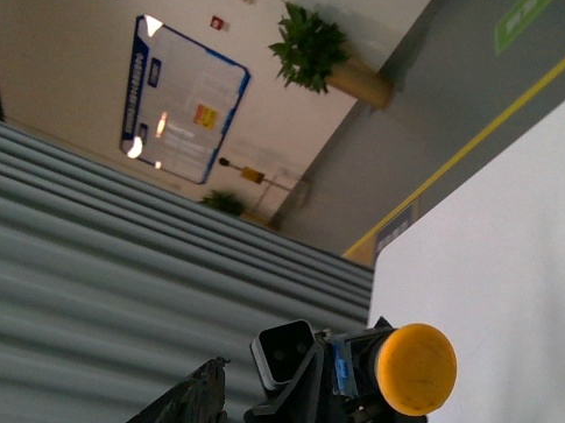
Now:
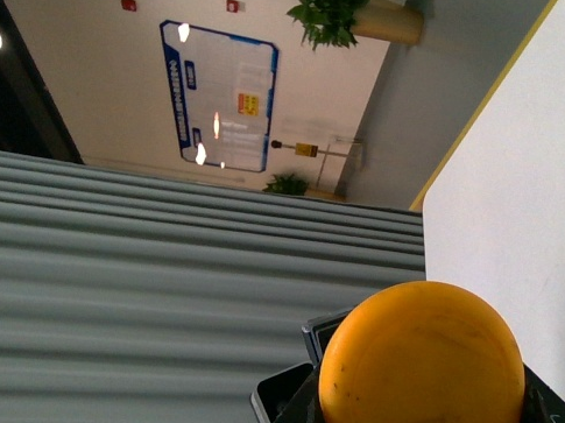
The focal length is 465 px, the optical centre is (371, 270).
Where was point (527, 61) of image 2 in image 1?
[495, 168]
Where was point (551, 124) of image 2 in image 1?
[506, 222]
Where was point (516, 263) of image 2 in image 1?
[457, 325]
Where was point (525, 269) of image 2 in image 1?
[465, 331]
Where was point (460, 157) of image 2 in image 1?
[422, 227]
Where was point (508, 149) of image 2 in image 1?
[467, 232]
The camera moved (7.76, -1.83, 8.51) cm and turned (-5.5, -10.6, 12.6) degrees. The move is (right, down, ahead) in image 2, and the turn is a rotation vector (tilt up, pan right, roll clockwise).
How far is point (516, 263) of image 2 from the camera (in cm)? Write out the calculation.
Match in image 1: (457, 325)
Lens distortion: small
With the camera's turn undone = (457, 325) rotated by (5.5, 10.6, -12.6) degrees = (555, 251)
Disparity in x = 555 - 516 = 39 px
Pixels from centre = 555 - 371 = 184 px
Depth = (focal length * move right - pixels from centre * move ahead) / disparity = (465 * 7.76 - 184 * 8.51) / 39 = (3608.4 - 1565.84) / 39 = 2042.56 / 39 = 52.4 cm
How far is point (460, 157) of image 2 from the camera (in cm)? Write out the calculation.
Match in image 1: (422, 227)
Lens distortion: small
With the camera's turn undone = (422, 227) rotated by (5.5, 10.6, -12.6) degrees = (496, 159)
Disparity in x = 496 - 460 = 36 px
Pixels from centre = 496 - 371 = 125 px
Depth = (focal length * move right - pixels from centre * move ahead) / disparity = (465 * 7.76 - 125 * 8.51) / 36 = (3608.4 - 1063.75) / 36 = 2544.65 / 36 = 70.7 cm
